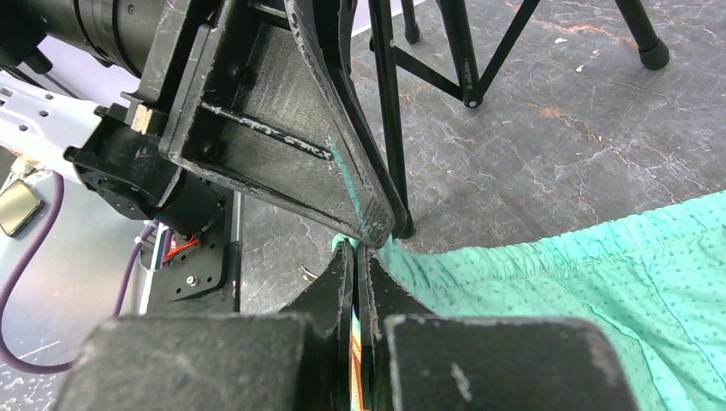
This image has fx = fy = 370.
Which one's nearer, pixel (225, 378) or pixel (70, 295)? -> pixel (225, 378)
Distance of pixel (653, 338) from the lens? (Unit: cm) -> 21.3 cm
What distance is there between pixel (676, 58) and pixel (653, 338)? (Unit: cm) -> 24.7 cm
Which is the more distant of pixel (553, 174) and pixel (118, 49)? -> pixel (553, 174)
Measure pixel (592, 211) to pixel (553, 174), straight line. (Unit: cm) -> 4.3 cm
If I'm looking through this camera, how far away is pixel (592, 211)? (Unit: cm) -> 27.7 cm
Say the depth of pixel (676, 58). (Unit: cm) -> 31.3 cm
Checking: how far is pixel (225, 378) from pixel (118, 49)? (Unit: cm) -> 17.6 cm
